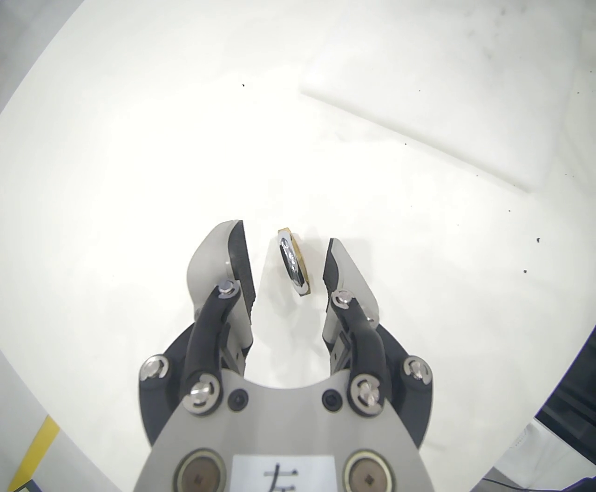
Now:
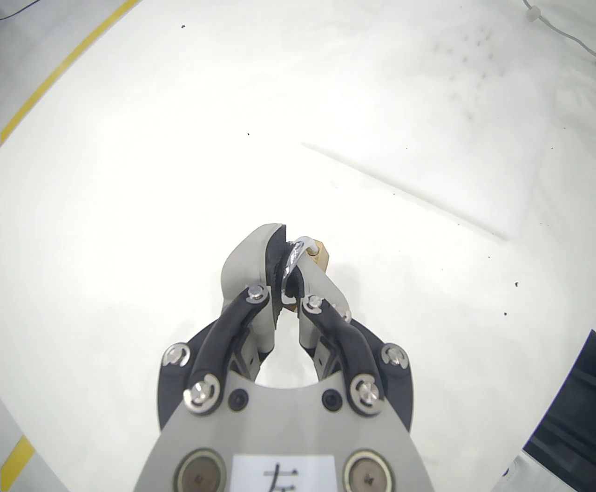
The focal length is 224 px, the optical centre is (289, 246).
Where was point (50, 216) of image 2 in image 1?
[46, 189]
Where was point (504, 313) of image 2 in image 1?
[524, 270]
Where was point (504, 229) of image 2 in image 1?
[527, 181]
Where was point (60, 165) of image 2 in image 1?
[52, 136]
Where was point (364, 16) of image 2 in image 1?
out of view
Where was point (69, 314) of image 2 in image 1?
[74, 286]
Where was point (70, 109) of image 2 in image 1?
[57, 77]
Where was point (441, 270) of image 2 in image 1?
[456, 226]
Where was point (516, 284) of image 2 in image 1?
[537, 240]
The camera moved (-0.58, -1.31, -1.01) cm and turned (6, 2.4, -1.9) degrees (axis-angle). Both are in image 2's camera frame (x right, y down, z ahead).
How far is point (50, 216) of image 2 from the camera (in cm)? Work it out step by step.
Match in image 1: (46, 189)
Lens distortion: too large to triangulate
Depth ≈ 20.6 cm
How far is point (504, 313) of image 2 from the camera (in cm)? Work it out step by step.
Match in image 1: (524, 270)
Lens distortion: too large to triangulate
Depth ≈ 17.4 cm
